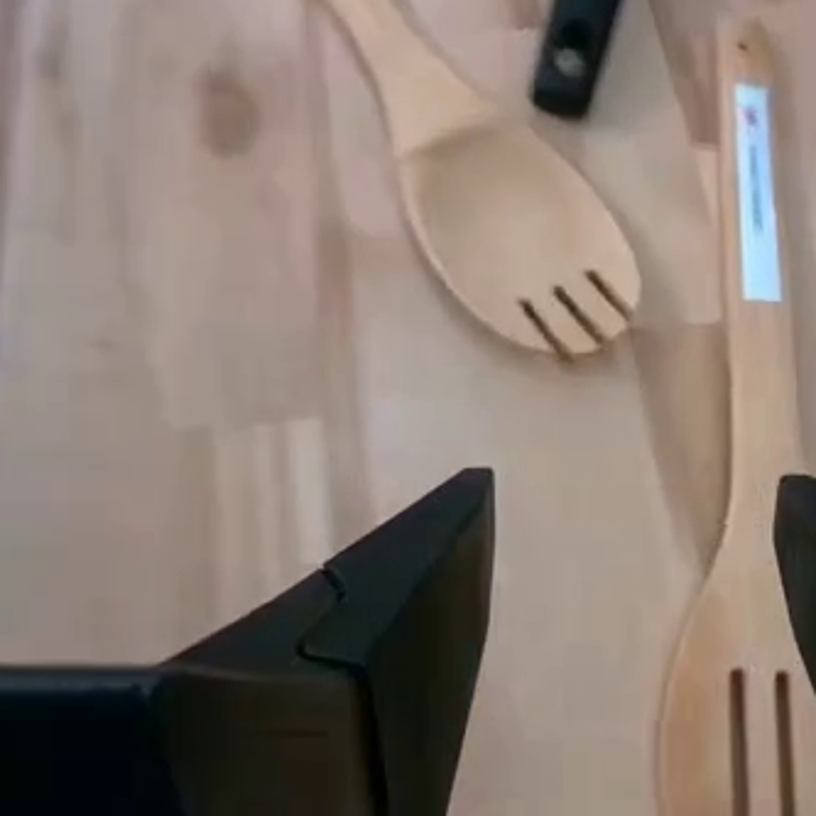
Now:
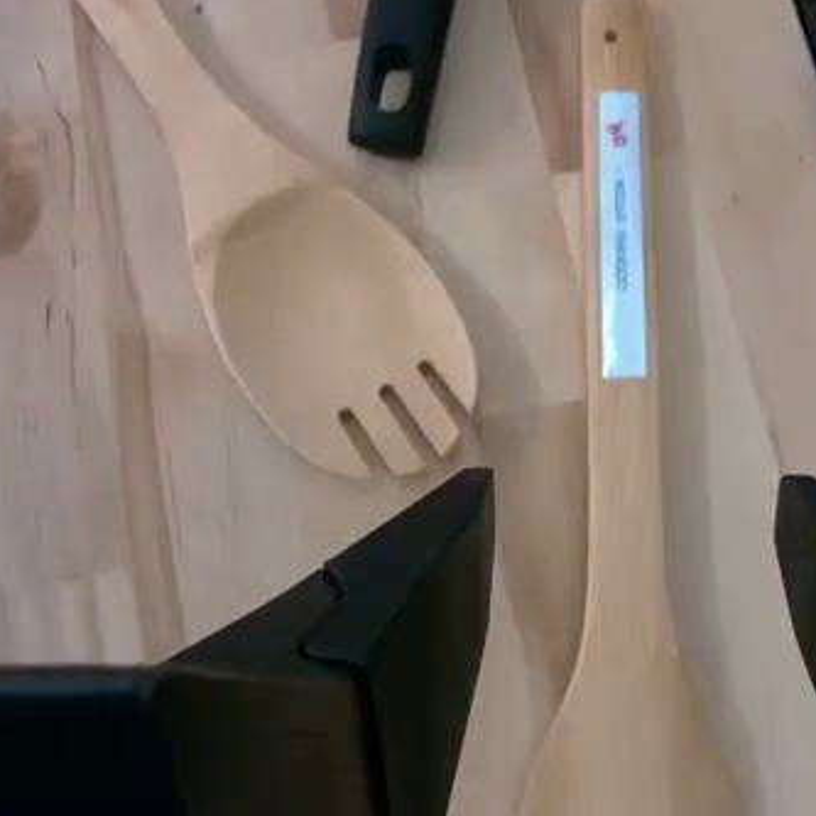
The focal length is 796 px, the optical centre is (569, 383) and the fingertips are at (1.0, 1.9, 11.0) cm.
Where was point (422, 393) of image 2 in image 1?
[591, 293]
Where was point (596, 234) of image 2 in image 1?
[735, 189]
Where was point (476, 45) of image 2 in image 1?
[628, 45]
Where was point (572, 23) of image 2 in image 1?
[707, 35]
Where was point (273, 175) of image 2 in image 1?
[467, 112]
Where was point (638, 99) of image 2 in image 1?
[766, 93]
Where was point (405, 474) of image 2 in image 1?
[580, 353]
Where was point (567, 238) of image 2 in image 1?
[705, 193]
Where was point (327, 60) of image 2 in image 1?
[507, 41]
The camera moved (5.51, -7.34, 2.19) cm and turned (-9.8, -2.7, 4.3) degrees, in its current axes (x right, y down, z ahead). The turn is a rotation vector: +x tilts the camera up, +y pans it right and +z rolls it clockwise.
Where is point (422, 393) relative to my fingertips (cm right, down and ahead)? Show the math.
Match in image 1: (591, 293)
Lens distortion: small
Without the rotation = (591, 293) rotated by (9.8, 2.7, -4.3) degrees = (618, 148)
Disparity in y = 148 − 393 = -245 px
Pixels from centre = 148 − 383 = -235 px
Depth = (focal length × move down − pixels from centre × move ahead) ÷ disparity = (796 × (-7.34) − (-235) × 2.19) ÷ (-245) = (-5842.64 − (-514.65)) ÷ (-245) = -5327.99 ÷ (-245) = 21.7 cm
Right of the camera = (x − centre x) × depth ÷ focal length = (422 − 569) × 21.7 ÷ 796 = -4.0 cm
Down from the camera = (y − centre y) × depth ÷ focal length = (393 − 383) × 21.7 ÷ 796 = 0.3 cm
Offset = (right, down, depth) − fingertips = (-4.0, 0.3, 21.7) − (1.0, 1.9, 11.0) = (-5.0, -1.6, 10.7) cm
Between the fingers? no
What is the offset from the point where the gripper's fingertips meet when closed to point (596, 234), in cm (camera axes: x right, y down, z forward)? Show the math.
Match in image 1: (735, 189)
Lens distortion: small
Without the rotation = (735, 189) rotated by (9.8, 2.7, -4.3) degrees = (765, 19)
Disparity in y = 19 − 234 = -215 px
Pixels from centre = 19 − 383 = -364 px
Depth = (focal length × move down − pixels from centre × move ahead) ÷ disparity = (796 × (-7.34) − (-364) × 2.19) ÷ (-215) = (-5842.64 − (-797.16)) ÷ (-215) = -5045.48 ÷ (-215) = 23.5 cm
Right of the camera = (x − centre x) × depth ÷ focal length = (596 − 569) × 23.5 ÷ 796 = 0.8 cm
Down from the camera = (y − centre y) × depth ÷ focal length = (234 − 383) × 23.5 ÷ 796 = -4.4 cm
Offset = (right, down, depth) − fingertips = (0.8, -4.4, 23.5) − (1.0, 1.9, 11.0) = (-0.2, -6.3, 12.5) cm
Between the fingers? no
